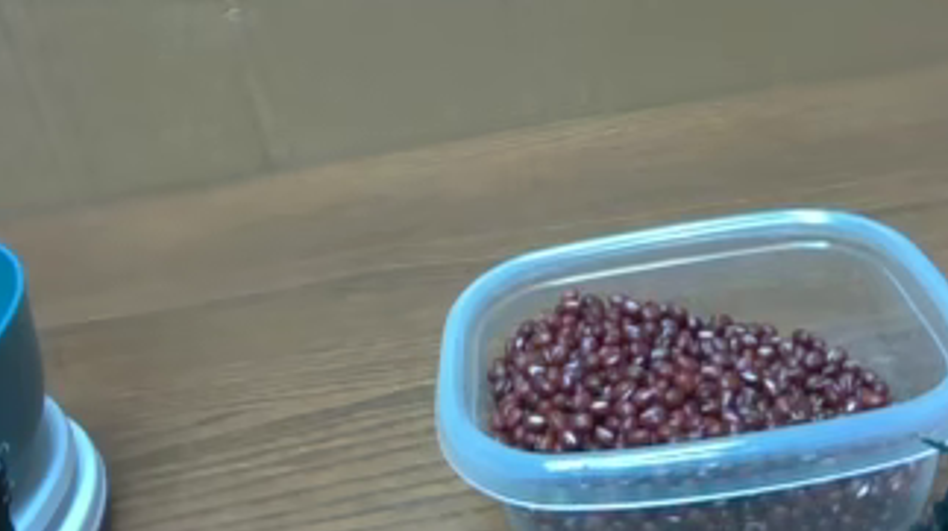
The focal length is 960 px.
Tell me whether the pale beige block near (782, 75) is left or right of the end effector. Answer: Not in this picture
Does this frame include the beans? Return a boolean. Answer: True
